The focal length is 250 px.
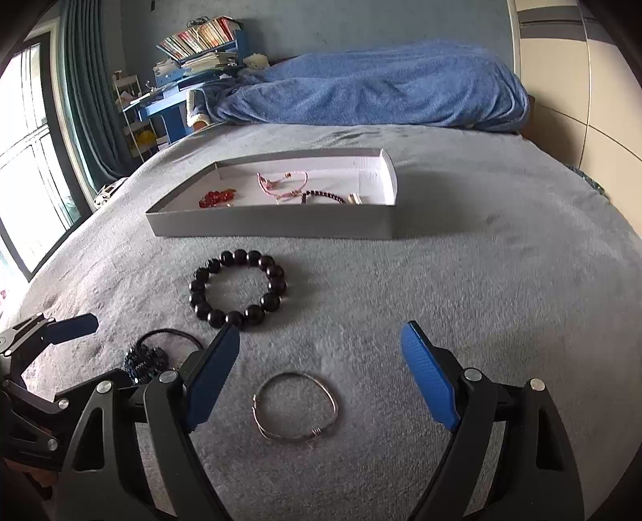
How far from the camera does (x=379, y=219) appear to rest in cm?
20.6

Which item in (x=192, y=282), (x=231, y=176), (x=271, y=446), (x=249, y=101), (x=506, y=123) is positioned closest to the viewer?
(x=271, y=446)

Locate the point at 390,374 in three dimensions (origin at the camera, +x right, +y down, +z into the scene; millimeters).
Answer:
(42, 65, 129)

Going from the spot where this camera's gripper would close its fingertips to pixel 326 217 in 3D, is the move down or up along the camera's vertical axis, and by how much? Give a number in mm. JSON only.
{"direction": "up", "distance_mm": 77}

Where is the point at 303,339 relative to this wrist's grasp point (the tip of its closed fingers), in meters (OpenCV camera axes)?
(-0.010, 0.013, 0.025)

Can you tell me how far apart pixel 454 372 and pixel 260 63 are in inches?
70.45

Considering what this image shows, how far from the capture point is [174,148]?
640mm

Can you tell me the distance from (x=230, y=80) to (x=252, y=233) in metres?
1.20

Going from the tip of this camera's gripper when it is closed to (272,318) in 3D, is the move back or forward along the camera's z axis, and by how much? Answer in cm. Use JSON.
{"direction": "forward", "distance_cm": 4.1}

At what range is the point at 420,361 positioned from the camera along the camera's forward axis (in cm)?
8.8

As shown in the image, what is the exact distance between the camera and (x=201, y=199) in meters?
0.35

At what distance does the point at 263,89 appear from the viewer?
812mm

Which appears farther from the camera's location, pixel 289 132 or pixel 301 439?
pixel 289 132

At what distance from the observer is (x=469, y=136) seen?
0.56 meters

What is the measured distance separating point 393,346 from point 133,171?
2325mm

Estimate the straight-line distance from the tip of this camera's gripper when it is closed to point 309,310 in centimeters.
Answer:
4.4

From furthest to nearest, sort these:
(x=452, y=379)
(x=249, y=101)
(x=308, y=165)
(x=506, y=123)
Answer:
(x=249, y=101), (x=506, y=123), (x=308, y=165), (x=452, y=379)

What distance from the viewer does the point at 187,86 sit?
1.05 meters

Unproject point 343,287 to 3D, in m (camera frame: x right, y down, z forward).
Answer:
(0.019, 0.019, 0.184)

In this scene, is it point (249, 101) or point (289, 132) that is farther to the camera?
point (249, 101)

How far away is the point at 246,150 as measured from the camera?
1.773ft

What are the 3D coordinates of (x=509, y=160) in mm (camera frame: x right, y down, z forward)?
(436, -233, 399)

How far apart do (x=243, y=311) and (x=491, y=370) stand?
0.584ft

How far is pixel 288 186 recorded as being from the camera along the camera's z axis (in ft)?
1.11

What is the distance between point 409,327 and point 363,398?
0.165 feet

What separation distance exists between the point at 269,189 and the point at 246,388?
276mm

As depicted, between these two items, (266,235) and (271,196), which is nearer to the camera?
(266,235)
